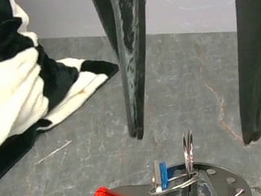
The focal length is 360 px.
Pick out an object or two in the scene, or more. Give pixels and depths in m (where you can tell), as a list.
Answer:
- blue-headed key (163,173): 0.129 m
- keyring (187,151)

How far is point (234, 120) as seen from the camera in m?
0.576

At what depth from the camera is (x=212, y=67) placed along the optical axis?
708 mm

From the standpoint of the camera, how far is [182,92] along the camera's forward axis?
2.188 feet

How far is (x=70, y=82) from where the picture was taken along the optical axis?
2.405 ft

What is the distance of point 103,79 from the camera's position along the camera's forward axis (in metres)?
0.741

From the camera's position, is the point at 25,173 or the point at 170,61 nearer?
the point at 25,173

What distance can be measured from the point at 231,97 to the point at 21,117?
0.361 metres

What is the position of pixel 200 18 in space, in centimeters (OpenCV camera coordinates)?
(16.2, -18.2, 82.7)

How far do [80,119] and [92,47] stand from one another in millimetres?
252

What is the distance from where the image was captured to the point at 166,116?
2.053 feet

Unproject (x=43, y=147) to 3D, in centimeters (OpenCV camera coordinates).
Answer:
(-14.5, 8.6, 63.9)

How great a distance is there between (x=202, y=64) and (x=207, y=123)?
176 mm

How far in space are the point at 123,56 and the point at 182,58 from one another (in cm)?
65.1

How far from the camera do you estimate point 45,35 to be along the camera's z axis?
986 millimetres

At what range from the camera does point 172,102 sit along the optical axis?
651 mm

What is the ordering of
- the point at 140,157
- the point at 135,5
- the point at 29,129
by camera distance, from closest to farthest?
the point at 135,5 < the point at 140,157 < the point at 29,129

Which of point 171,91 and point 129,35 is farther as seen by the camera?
point 171,91
